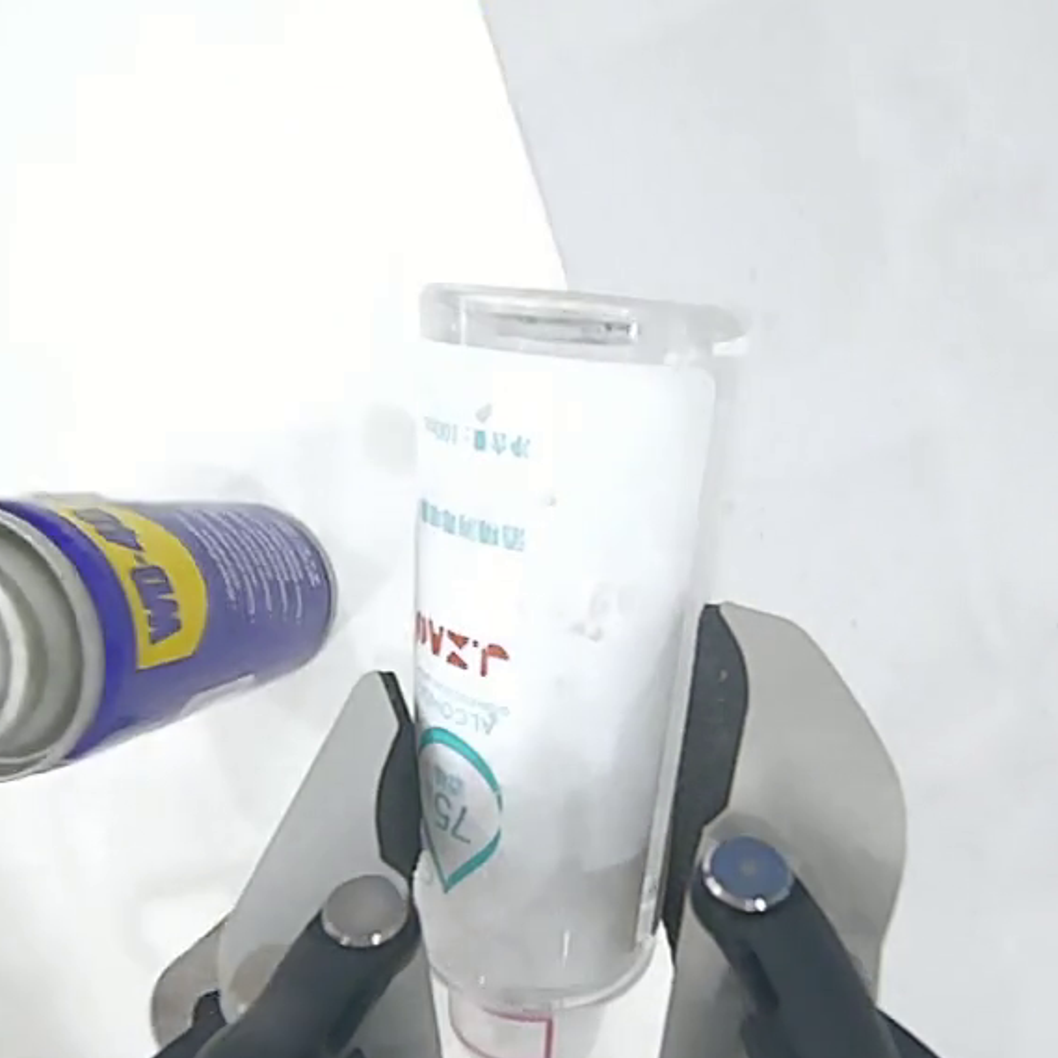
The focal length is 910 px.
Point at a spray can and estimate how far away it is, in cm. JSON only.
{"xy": [12, 636], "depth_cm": 12.6}
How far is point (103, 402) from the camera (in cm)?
22.2
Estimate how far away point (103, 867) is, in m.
0.24
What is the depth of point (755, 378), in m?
0.75
